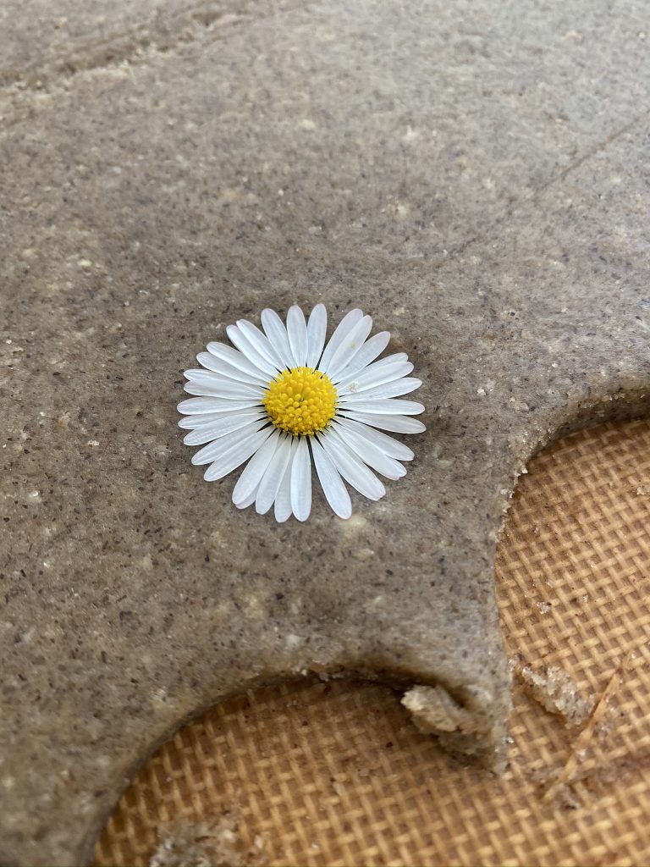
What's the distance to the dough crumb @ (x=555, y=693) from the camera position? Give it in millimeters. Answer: It's roughly 107 millimeters from the lens.
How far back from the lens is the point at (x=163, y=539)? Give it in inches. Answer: Around 4.2 inches.
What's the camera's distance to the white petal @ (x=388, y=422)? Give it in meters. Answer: It's 0.109 meters away.
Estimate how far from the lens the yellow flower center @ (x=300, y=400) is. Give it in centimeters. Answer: I'd estimate 10.7 centimeters.
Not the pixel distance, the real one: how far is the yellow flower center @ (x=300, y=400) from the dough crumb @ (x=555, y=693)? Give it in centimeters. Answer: My estimate is 3.4 centimeters.
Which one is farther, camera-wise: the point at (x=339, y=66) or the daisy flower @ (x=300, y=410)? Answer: The point at (x=339, y=66) sits farther back.
